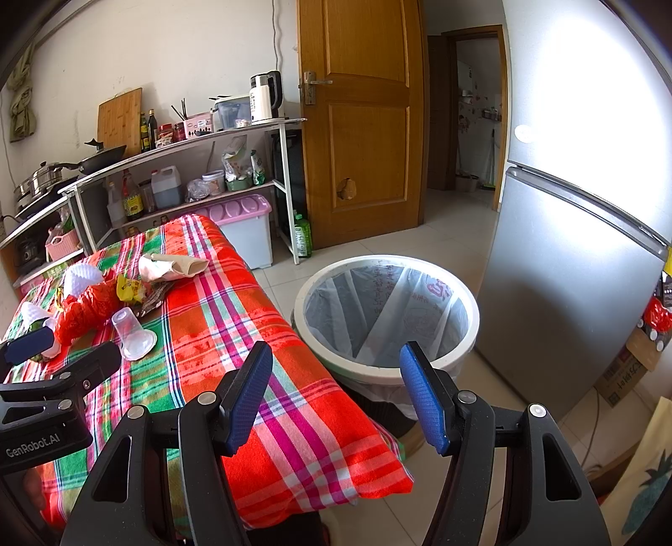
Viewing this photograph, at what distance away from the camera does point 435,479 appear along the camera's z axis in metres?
0.478

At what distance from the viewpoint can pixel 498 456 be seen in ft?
1.587

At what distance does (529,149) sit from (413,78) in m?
1.118

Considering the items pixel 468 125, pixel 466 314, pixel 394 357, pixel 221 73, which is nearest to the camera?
pixel 466 314

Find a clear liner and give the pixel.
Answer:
(387, 311)

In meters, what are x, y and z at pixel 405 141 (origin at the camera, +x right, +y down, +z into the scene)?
(0.419, -0.835, 1.328)

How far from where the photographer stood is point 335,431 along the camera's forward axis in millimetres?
150

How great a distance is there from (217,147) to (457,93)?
259.3 centimetres

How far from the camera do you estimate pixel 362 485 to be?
128mm

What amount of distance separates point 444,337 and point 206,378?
0.333 meters

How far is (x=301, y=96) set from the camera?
3.252ft

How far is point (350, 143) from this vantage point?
121.5 cm

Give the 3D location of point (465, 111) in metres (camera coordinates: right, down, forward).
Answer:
(1.602, -2.079, 2.333)

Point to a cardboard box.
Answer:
(626, 370)

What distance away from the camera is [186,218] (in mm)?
520

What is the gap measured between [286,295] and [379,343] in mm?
724

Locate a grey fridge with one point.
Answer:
(567,252)

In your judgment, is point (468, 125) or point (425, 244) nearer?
point (425, 244)

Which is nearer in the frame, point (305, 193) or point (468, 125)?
point (305, 193)

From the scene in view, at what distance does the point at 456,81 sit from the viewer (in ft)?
6.439
